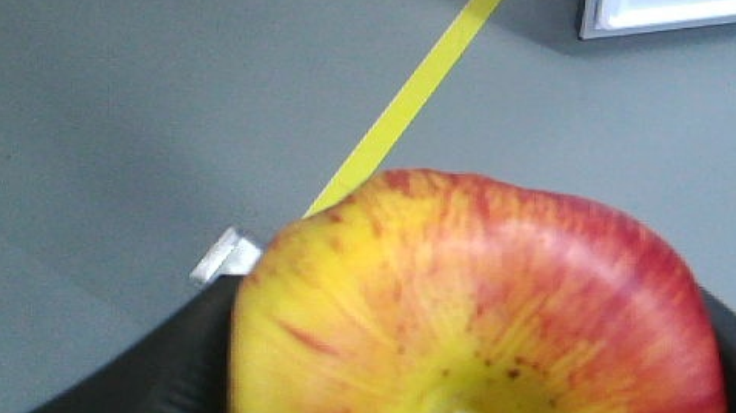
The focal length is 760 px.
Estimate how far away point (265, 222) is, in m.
1.271
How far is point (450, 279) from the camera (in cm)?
9.7
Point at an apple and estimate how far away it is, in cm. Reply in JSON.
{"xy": [476, 356], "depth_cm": 9.8}
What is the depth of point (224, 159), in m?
1.338
